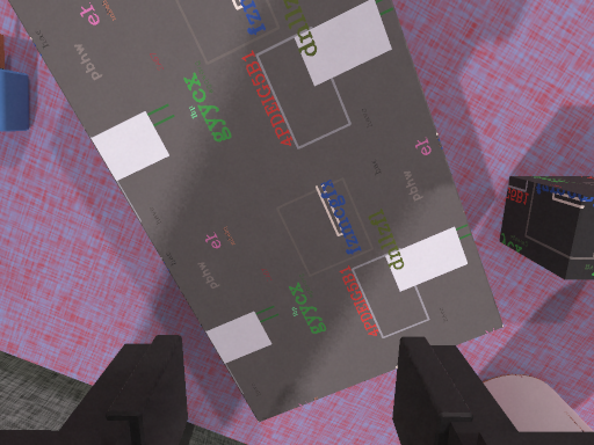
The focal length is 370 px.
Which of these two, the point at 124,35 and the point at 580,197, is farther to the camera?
the point at 580,197

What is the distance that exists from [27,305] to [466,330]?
0.250 m

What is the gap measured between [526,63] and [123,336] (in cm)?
28.3

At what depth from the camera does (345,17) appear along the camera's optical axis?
0.424 feet

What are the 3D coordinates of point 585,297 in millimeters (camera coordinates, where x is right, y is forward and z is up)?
(182, 234, -47)

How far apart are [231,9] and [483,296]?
0.489ft

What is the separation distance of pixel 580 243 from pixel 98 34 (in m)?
0.211

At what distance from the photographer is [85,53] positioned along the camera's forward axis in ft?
0.429

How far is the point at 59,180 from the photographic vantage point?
210mm

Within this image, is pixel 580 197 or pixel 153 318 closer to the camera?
pixel 580 197

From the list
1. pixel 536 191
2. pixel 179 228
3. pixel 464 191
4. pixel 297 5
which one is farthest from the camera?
pixel 464 191

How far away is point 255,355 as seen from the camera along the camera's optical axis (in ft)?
0.540

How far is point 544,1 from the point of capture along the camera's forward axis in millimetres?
189

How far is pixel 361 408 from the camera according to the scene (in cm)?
25.4

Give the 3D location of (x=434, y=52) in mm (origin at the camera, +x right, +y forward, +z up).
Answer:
(72, 195, 89)

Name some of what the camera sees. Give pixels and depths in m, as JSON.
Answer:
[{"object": "box", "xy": [277, 179], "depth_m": 0.144}]

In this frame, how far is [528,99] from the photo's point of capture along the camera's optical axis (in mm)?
202

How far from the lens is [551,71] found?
0.198 meters
